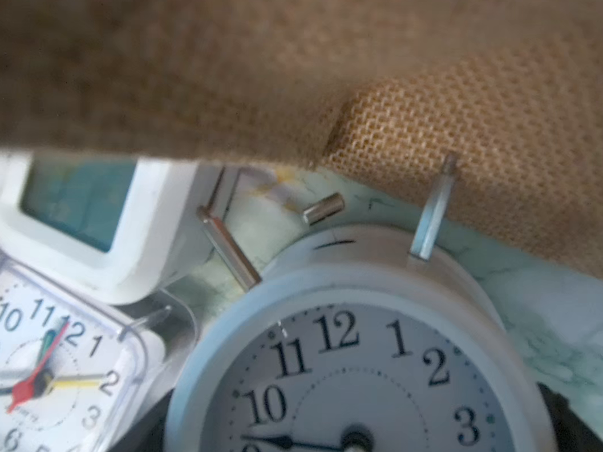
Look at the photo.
**how much distance between gripper fingers and the white round alarm clock at pixel (343, 447)**
1.7 centimeters.

